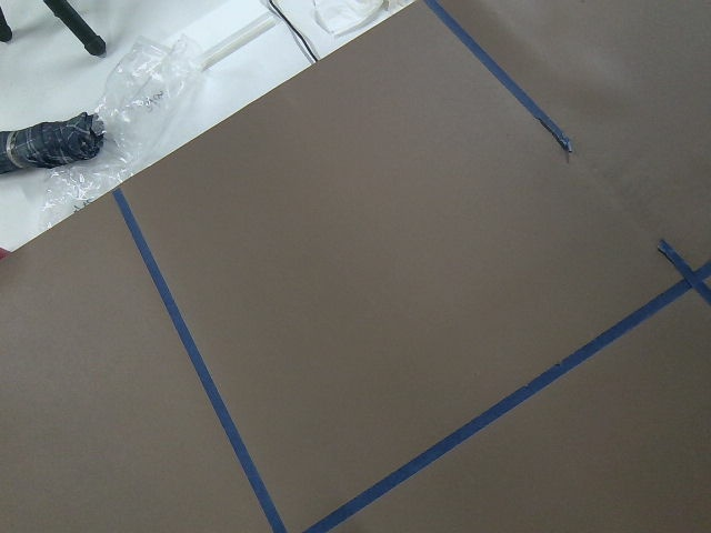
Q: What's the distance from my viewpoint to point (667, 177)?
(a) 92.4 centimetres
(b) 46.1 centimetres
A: b
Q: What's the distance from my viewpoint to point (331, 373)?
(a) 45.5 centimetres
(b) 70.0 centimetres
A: a
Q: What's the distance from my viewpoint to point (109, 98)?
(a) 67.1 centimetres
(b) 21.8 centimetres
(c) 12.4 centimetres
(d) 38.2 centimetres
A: a
